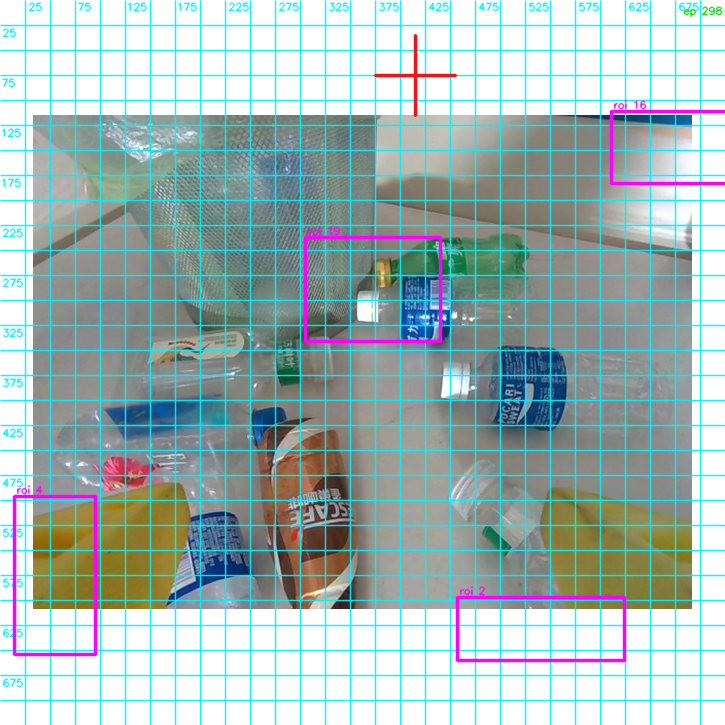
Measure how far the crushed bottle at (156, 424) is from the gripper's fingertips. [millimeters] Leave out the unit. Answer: 258
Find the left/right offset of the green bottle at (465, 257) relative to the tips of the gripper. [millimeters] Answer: 101 to the right
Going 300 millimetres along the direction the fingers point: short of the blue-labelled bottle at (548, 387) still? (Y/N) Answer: N
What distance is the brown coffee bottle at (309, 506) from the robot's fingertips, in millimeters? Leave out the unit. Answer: 158
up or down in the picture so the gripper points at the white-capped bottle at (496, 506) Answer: down
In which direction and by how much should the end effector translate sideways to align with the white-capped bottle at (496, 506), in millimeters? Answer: 82 to the right
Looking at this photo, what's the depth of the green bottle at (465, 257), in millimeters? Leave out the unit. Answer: 406
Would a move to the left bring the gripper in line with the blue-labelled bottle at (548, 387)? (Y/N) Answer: N
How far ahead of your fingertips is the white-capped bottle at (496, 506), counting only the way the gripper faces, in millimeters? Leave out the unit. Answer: 114
